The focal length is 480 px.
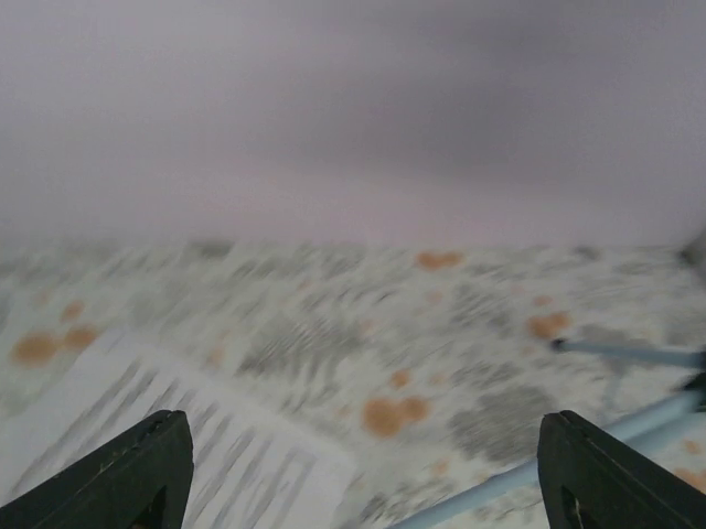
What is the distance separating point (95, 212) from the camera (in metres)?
0.559

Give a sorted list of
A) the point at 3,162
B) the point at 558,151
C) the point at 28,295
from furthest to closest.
1. the point at 558,151
2. the point at 28,295
3. the point at 3,162

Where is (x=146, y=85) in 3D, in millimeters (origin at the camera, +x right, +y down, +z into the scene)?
(-201, -174, 462)

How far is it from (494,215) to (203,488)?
522 mm

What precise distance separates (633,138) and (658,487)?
0.712 meters

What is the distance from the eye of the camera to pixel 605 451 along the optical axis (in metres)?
0.071

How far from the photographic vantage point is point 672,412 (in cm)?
30.9

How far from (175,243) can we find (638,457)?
2.028ft

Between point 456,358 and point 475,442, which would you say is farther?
point 456,358

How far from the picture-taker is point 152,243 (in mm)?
613

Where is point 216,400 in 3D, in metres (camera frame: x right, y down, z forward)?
(-0.139, 0.139, 0.489)

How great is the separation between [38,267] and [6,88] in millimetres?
205

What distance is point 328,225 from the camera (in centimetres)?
65.4

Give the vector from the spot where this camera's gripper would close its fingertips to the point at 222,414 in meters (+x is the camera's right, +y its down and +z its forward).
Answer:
(-0.134, 0.117, 0.385)

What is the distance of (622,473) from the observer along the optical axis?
0.065 m

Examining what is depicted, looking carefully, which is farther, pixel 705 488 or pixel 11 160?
pixel 705 488

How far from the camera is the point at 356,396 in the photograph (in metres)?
0.527

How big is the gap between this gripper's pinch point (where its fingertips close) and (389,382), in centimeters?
46.5

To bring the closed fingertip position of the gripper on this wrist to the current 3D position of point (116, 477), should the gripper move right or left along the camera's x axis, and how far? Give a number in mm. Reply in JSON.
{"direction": "left", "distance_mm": 37}

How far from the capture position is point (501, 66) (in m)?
0.525

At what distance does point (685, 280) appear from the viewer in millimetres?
810

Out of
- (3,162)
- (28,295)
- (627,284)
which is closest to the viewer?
(3,162)

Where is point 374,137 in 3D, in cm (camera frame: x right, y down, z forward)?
(2.5, -15.0, 56.1)

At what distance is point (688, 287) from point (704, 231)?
0.417 ft

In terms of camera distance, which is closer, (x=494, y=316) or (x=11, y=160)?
(x=11, y=160)

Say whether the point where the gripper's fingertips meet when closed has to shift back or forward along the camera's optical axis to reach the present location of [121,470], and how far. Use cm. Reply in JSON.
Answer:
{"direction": "back", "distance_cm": 2.6}

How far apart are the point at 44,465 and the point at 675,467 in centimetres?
66.2
